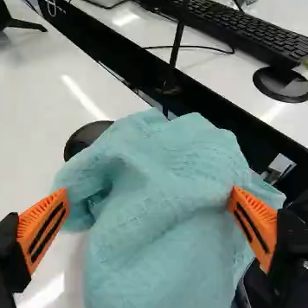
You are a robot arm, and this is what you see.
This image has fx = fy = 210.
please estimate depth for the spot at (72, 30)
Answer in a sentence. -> It's about 50.1 cm away.
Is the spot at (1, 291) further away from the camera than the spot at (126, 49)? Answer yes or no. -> no
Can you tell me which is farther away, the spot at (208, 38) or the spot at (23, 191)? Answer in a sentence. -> The farther one is the spot at (208, 38).
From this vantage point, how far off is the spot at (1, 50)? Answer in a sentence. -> The depth is 37.8 cm.
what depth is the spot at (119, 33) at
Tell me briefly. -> 40.9 cm.
